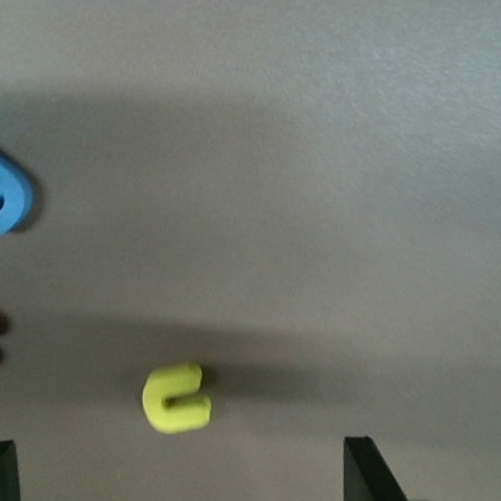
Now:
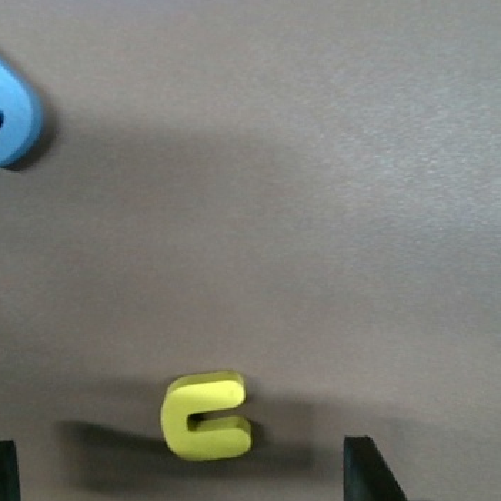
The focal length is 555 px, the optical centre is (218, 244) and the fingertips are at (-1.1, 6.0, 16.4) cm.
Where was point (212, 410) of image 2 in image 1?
[179, 395]
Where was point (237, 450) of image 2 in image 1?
[200, 424]
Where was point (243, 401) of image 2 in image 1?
[200, 387]
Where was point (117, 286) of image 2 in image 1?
[108, 299]
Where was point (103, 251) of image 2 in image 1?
[94, 278]
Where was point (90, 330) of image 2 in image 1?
[86, 340]
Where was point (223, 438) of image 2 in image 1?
[189, 415]
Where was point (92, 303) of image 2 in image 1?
[85, 320]
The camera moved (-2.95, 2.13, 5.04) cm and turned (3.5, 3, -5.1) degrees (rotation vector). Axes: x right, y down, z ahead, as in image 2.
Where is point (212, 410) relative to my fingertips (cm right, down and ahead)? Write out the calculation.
Same point in image 1: (179, 395)
Lens distortion: small
With the camera's turn undone = (179, 395) rotated by (-3.5, -3, 5.1) degrees = (134, 428)
Parallax in x = 134 − 212 = -78 px
Pixels from centre = 134 − 218 = -84 px
Depth = (focal length × move right − pixels from centre × move ahead) ÷ parallax = (555 × (-2.95) − (-84) × 5.04) ÷ (-78) = (-1637.25 − (-423.36)) ÷ (-78) = -1213.89 ÷ (-78) = 15.6 cm
Right of the camera = (x − centre x) × depth ÷ focal length = (212 − 218) × 15.6 ÷ 555 = -0.2 cm
Down from the camera = (y − centre y) × depth ÷ focal length = (410 − 244) × 15.6 ÷ 555 = 4.7 cm
From the fingertips = (right, down, depth) − fingertips = (-0.2, 4.7, 15.6) − (-1.1, 6.0, 16.4) = (0.9, -1.3, -0.8) cm
Would the fingertips close on that exact spot? maybe
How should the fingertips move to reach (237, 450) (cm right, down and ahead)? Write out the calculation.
Same point in image 1: (200, 424)
Lens distortion: small
With the camera's turn undone = (200, 424) rotated by (-3.5, -3, 5.1) degrees = (152, 459)
Parallax in x = 152 − 237 = -85 px
Pixels from centre = 152 − 218 = -66 px
Depth = (focal length × move right − pixels from centre × move ahead) ÷ parallax = (555 × (-2.95) − (-66) × 5.04) ÷ (-85) = (-1637.25 − (-332.64)) ÷ (-85) = -1304.61 ÷ (-85) = 15.3 cm
Right of the camera = (x − centre x) × depth ÷ focal length = (237 − 218) × 15.3 ÷ 555 = 0.5 cm
Down from the camera = (y − centre y) × depth ÷ focal length = (450 − 244) × 15.3 ÷ 555 = 5.7 cm
From the fingertips = (right, down, depth) − fingertips = (0.5, 5.7, 15.3) − (-1.1, 6.0, 16.4) = (1.6, -0.3, -1.1) cm
Would the fingertips close on that exact spot? yes
